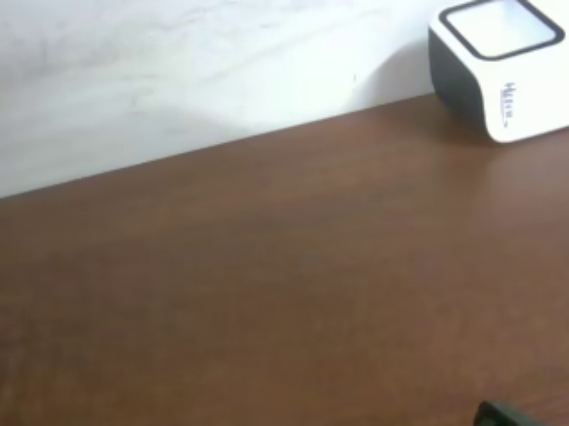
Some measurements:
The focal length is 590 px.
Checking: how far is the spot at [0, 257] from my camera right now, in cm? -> The spot at [0, 257] sits about 50.9cm away.
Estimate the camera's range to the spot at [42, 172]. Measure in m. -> I'd estimate 0.621m.
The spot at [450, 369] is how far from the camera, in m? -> 0.323m from the camera.
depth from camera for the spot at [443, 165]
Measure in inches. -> Approximately 20.0in.
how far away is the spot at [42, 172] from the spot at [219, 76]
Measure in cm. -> About 22.3cm, straight-line.
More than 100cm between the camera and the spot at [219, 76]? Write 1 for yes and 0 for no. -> 0
